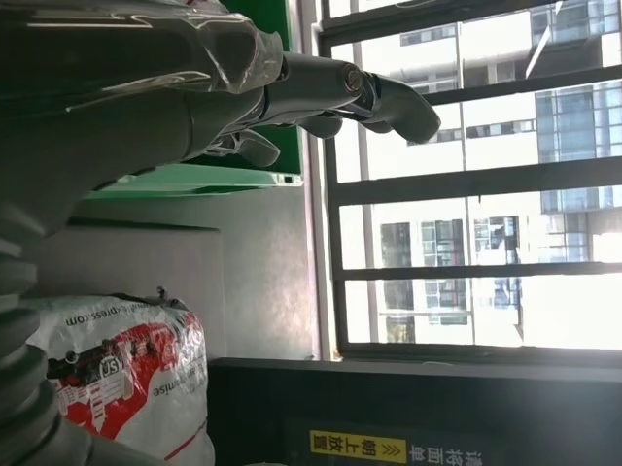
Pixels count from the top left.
Not the pixel distance, the real one: how far is the spot at pixel (493,416) from the spot at pixel (542,433), in millimeters?

39 mm

How far is the spot at pixel (554,421) from the spot at pixel (596,414), in millimeters?

31 mm

How far away from the viewer does the spot at pixel (594,437) sit, in millimeters?

313 mm

Depth reading at the spot at pixel (542,433), in millimeters?

327 mm

